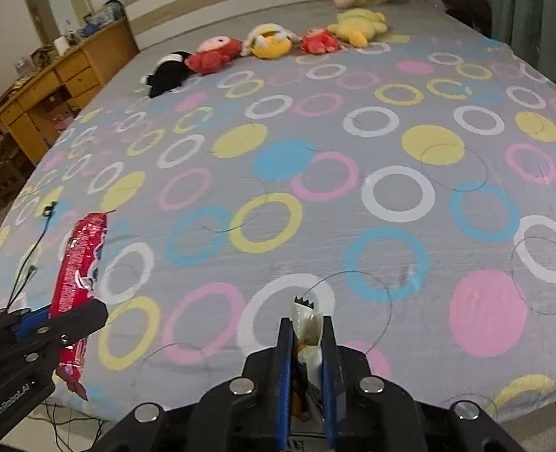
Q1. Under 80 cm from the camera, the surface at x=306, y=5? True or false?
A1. false

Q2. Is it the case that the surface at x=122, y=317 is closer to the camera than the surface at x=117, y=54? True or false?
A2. true

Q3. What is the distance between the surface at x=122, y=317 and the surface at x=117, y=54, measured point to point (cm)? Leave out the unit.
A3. 198.0

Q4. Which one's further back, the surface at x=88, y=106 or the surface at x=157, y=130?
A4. surface at x=88, y=106

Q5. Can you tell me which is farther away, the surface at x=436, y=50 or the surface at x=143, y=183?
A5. surface at x=436, y=50

